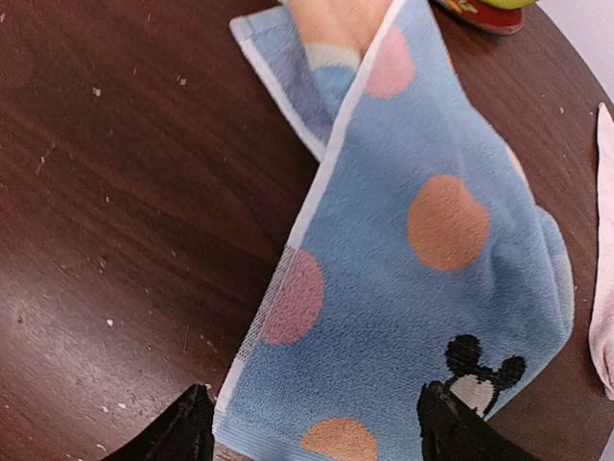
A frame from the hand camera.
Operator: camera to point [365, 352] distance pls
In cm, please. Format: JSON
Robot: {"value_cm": 15.3}
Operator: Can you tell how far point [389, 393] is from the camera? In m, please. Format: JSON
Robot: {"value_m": 0.152}
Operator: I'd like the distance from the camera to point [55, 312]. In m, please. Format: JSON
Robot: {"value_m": 0.118}
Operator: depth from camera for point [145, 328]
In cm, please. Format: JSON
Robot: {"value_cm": 13.1}
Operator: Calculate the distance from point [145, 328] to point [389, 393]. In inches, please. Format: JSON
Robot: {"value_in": 4.9}
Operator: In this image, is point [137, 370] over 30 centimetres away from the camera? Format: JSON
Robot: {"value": false}
